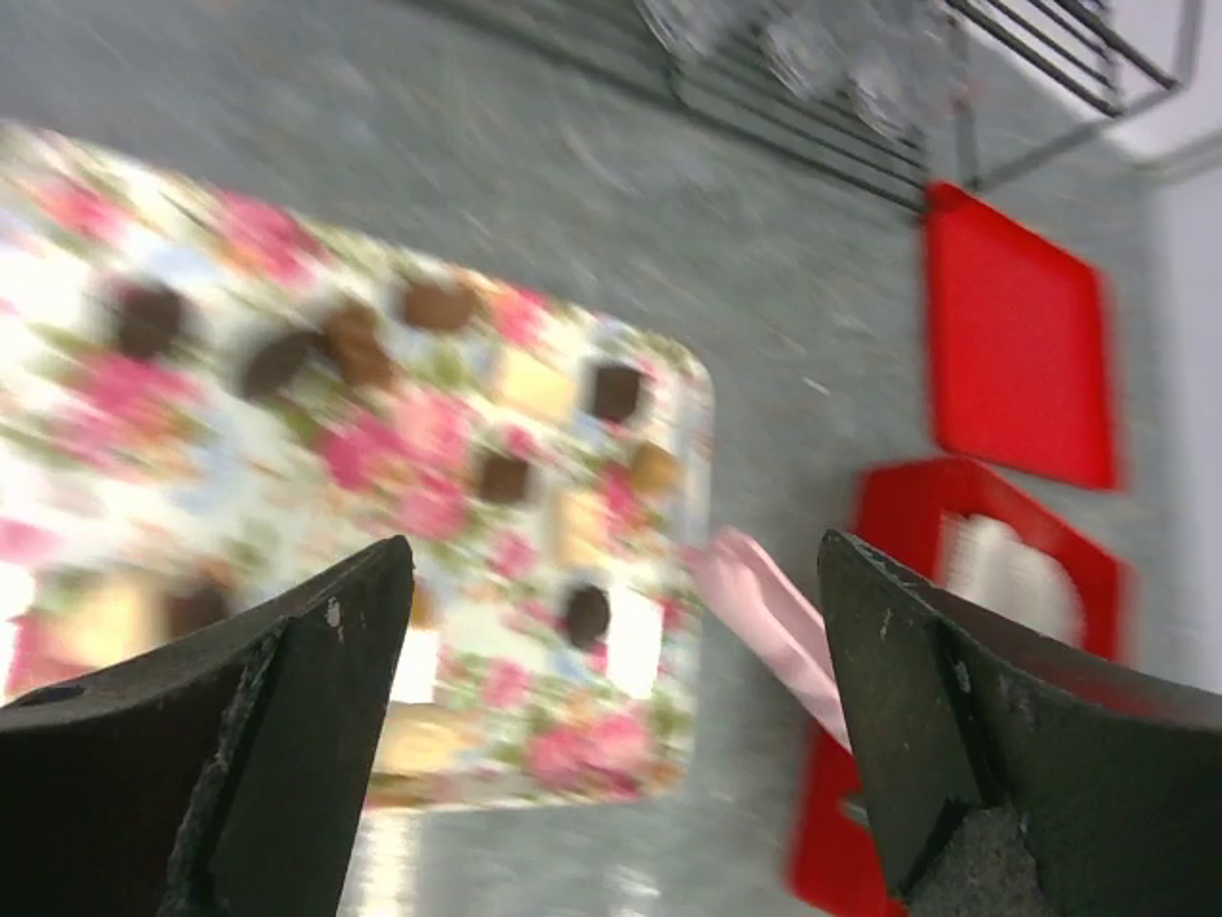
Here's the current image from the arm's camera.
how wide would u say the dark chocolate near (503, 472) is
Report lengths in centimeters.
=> 2.2 centimetres wide.
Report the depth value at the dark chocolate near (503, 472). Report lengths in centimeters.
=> 31.8 centimetres.
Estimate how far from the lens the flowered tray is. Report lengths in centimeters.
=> The flowered tray sits about 25.4 centimetres away.
